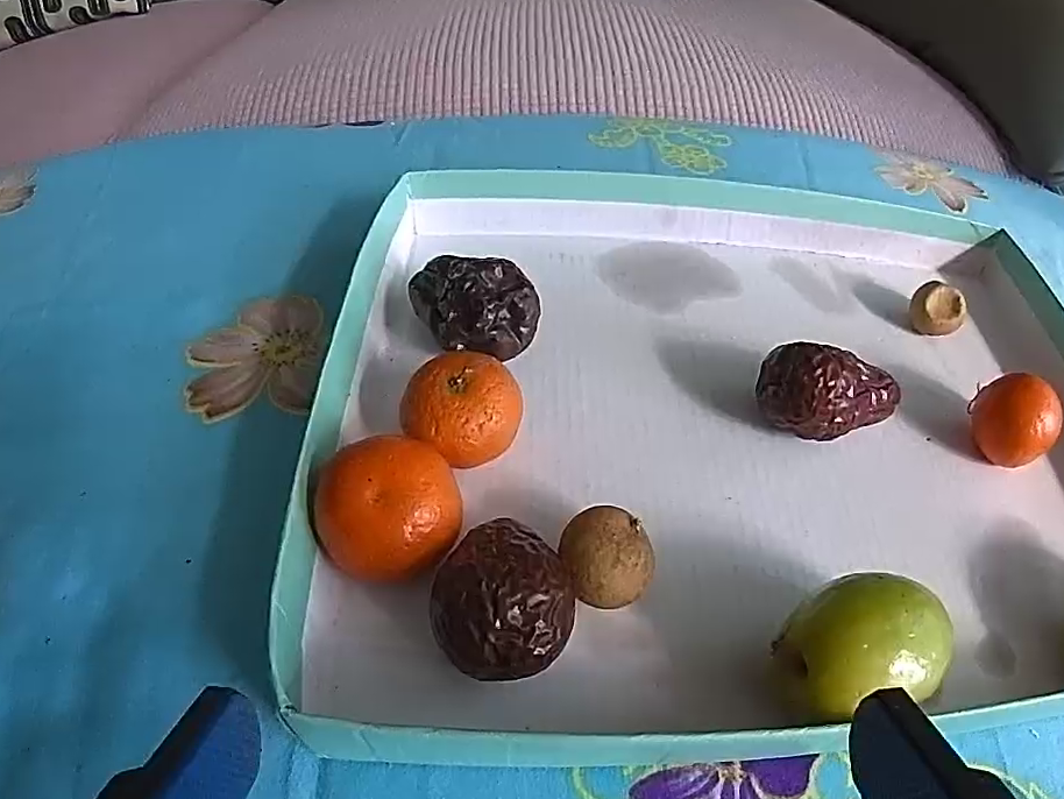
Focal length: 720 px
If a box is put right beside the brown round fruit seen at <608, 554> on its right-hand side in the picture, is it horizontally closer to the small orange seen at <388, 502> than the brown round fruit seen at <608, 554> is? No
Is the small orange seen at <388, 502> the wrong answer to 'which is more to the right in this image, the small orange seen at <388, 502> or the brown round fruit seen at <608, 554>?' Yes
